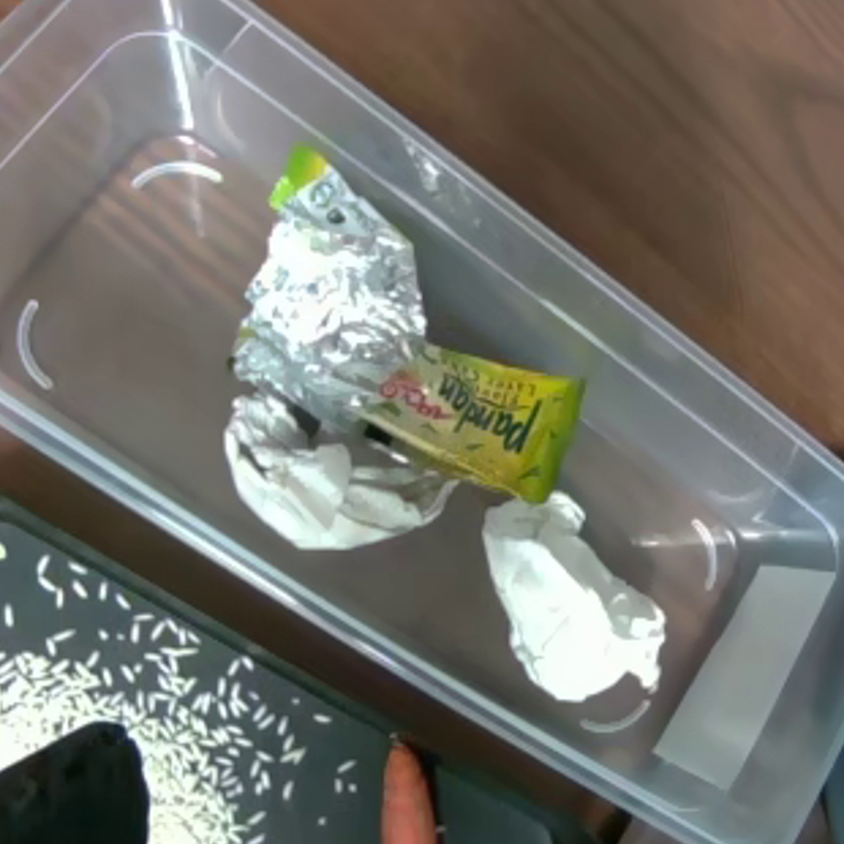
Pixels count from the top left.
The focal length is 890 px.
Does the yellow-green wrapper have a width larger than 40 mm?
Yes

If I'm looking through this camera, how far away is the yellow-green wrapper?
Around 320 mm

